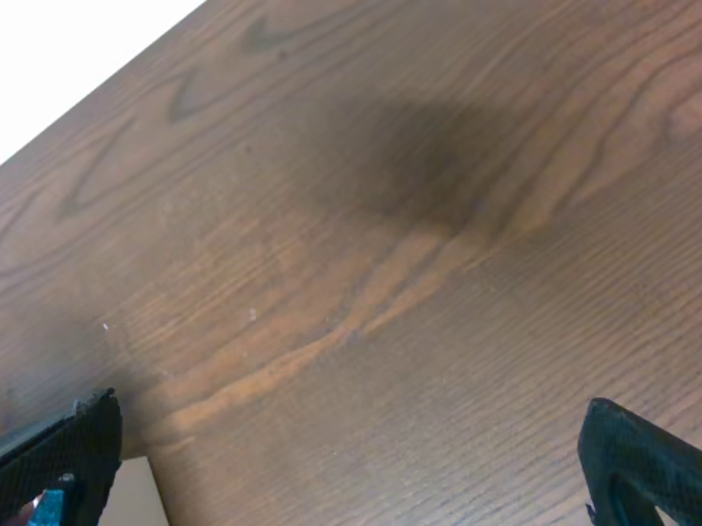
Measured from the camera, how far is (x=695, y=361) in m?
0.249

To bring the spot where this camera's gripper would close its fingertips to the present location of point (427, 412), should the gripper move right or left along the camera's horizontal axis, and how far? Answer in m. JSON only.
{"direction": "right", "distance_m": 0.048}

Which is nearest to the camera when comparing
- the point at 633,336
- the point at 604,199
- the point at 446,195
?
the point at 633,336

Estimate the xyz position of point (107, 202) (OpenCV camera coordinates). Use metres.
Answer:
(-0.216, -0.054, 0.417)

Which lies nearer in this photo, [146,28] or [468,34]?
[468,34]

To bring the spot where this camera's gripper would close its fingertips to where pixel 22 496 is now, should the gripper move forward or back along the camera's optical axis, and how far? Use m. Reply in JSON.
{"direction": "back", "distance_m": 0.027}

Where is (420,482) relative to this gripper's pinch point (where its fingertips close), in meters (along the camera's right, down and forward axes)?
(0.042, 0.094, 0.183)

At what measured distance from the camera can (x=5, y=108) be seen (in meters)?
0.426

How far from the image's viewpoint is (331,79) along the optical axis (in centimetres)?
37.2

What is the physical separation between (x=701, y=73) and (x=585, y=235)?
12.1 centimetres

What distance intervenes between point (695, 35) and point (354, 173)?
22.9 cm

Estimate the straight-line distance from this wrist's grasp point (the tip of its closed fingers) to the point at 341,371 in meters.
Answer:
0.218

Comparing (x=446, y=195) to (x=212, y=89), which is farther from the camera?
(x=212, y=89)

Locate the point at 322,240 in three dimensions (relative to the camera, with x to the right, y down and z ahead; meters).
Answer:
(-0.020, -0.016, 0.338)

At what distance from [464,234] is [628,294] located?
0.323 ft

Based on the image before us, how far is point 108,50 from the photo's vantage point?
0.427m

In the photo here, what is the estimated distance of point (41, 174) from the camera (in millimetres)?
456

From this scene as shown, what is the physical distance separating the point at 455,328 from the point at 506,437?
0.223 ft

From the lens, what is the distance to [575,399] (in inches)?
10.35

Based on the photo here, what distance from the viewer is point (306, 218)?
0.346 meters

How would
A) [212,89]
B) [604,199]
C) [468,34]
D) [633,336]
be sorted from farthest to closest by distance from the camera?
[212,89] > [468,34] > [604,199] > [633,336]

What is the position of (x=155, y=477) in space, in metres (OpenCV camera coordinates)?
(-0.139, 0.152, 0.334)

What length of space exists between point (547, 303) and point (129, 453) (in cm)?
30.9

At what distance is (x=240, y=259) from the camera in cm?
35.6

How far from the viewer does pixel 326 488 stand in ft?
0.965

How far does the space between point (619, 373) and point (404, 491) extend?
0.139 metres

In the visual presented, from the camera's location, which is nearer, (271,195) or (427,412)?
(427,412)
